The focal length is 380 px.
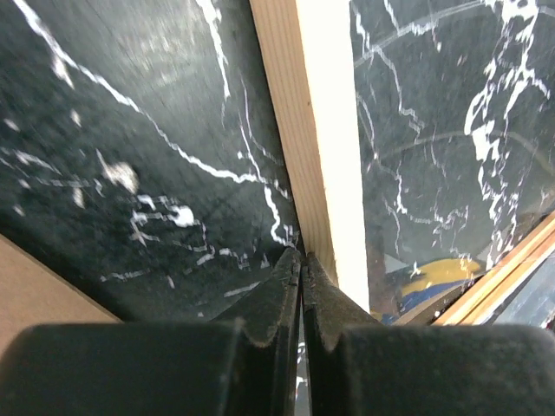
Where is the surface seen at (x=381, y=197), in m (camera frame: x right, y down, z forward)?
(0.047, -0.005, 0.166)

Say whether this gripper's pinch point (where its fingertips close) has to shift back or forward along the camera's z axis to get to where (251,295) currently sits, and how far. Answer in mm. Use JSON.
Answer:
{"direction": "back", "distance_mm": 53}

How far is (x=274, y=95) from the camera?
107 mm

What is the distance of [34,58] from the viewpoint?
0.076m

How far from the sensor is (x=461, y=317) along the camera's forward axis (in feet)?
0.967

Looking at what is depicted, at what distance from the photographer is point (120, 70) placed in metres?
0.085

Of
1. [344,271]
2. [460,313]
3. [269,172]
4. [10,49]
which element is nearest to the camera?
[10,49]

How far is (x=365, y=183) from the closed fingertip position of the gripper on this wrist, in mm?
41

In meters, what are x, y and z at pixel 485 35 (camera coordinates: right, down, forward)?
(0.088, -0.073, 0.152)

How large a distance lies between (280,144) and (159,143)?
38 millimetres

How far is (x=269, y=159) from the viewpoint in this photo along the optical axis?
120 mm

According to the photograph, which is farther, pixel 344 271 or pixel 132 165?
pixel 344 271

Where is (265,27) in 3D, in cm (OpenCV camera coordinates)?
(-0.3, -4.6, 9.5)

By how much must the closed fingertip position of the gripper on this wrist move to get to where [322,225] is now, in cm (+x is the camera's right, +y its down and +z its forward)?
(0.7, -1.3, -1.8)

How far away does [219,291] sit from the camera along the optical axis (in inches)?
5.38

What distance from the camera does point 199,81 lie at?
96 millimetres

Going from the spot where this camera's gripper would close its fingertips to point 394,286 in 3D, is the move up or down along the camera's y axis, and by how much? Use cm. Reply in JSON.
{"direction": "down", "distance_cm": 2.8}

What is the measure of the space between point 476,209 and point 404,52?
147 millimetres

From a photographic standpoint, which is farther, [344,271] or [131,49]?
[344,271]

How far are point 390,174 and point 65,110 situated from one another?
0.124 metres

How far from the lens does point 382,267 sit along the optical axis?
200 millimetres

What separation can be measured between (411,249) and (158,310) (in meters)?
0.143

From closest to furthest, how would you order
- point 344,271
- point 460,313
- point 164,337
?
1. point 164,337
2. point 344,271
3. point 460,313

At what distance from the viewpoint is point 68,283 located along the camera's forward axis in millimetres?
99

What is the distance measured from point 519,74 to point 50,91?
0.677 feet

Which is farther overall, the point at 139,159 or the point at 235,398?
the point at 139,159

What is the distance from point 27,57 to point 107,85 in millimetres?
15
